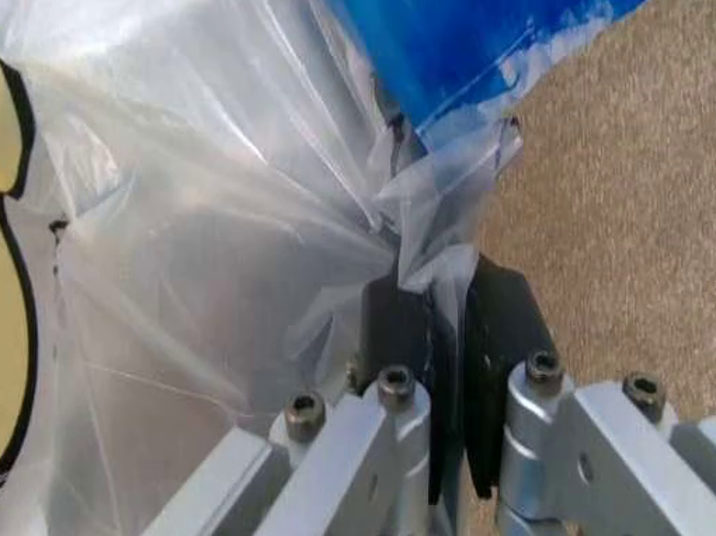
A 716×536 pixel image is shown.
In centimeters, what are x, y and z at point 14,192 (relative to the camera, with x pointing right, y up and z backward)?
(-10.7, 1.8, -14.7)

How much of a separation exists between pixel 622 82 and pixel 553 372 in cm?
32.0

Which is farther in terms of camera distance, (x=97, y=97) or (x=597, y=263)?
(x=597, y=263)

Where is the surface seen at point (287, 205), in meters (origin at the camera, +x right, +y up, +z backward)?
(-0.021, 0.014, -0.139)

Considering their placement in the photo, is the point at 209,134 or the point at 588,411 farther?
the point at 209,134

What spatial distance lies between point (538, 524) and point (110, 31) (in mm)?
156

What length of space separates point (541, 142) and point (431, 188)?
27.4 centimetres

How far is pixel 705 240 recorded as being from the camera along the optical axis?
0.981 ft

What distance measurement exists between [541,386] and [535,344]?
1.1 cm

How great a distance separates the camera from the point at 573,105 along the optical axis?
0.342 m

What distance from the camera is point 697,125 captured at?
12.22 inches

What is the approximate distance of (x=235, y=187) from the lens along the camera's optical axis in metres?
0.142

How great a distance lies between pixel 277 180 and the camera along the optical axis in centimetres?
13.9

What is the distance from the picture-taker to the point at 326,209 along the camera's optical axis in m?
0.136

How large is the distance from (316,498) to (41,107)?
0.452ft

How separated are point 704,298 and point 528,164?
138mm

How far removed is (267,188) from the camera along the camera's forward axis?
140 mm

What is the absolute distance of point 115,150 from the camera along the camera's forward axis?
146 mm

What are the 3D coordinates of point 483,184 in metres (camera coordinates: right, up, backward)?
(0.031, 0.015, -0.109)

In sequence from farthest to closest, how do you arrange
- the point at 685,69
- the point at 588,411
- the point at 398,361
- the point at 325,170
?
the point at 685,69
the point at 325,170
the point at 398,361
the point at 588,411

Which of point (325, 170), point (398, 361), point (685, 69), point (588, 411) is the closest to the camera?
point (588, 411)

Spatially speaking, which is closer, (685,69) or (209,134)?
(209,134)

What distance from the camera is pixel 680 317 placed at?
0.979ft
